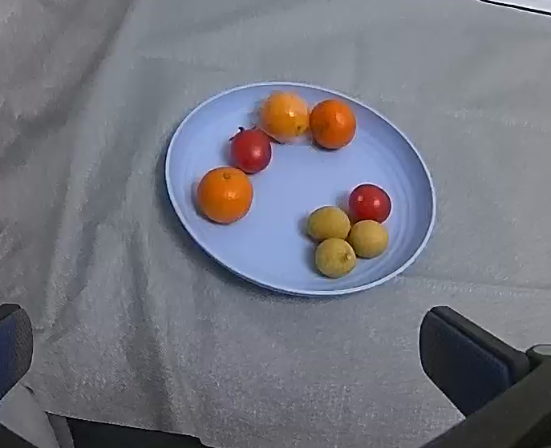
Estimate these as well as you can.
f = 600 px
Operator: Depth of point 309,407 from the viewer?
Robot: Roughly 35.2 cm from the viewpoint.
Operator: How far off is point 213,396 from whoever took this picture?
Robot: The camera is 34.6 cm from point 213,396.
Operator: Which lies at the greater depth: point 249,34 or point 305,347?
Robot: My answer is point 249,34.
